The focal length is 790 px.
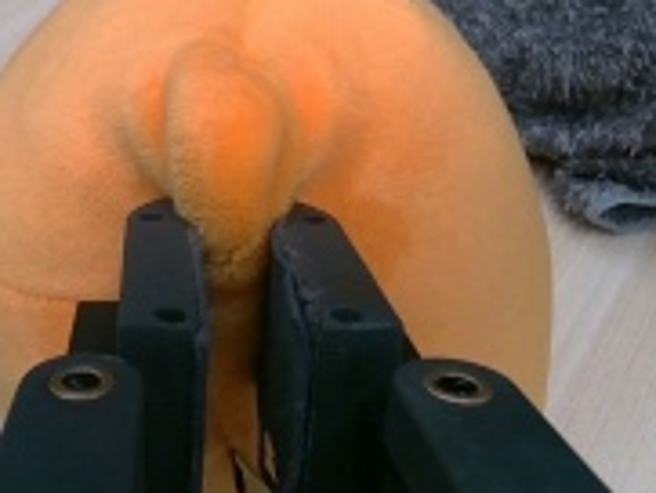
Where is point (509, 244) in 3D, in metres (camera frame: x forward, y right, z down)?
(0.139, 0.029, 0.000)

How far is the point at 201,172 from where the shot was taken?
0.092 metres

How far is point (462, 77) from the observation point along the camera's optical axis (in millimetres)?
128

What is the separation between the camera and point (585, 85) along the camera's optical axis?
26.2 cm

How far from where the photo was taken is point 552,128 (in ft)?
0.894

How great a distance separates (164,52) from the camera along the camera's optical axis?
101 millimetres

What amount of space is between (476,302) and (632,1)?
16.6 cm

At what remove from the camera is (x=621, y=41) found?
255mm

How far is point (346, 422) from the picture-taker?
0.268 feet

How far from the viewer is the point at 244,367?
103 mm

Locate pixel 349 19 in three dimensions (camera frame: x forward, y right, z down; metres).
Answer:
(0.114, 0.003, -0.032)

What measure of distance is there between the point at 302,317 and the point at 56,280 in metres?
0.045

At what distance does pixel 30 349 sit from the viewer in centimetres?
11.5

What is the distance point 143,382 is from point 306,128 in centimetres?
4.2

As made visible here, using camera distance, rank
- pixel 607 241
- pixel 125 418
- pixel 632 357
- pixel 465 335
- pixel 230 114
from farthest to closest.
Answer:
pixel 607 241
pixel 632 357
pixel 465 335
pixel 230 114
pixel 125 418

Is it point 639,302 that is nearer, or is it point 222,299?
point 222,299

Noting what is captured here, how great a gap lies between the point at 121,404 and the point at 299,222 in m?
0.038

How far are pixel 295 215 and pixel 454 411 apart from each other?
3.7 centimetres

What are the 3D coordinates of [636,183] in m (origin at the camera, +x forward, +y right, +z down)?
(0.263, 0.091, -0.020)

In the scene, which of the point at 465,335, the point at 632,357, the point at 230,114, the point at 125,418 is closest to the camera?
the point at 125,418

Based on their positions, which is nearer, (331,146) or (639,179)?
(331,146)

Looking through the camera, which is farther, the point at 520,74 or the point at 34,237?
the point at 520,74

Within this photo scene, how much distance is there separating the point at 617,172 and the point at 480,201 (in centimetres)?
14.9
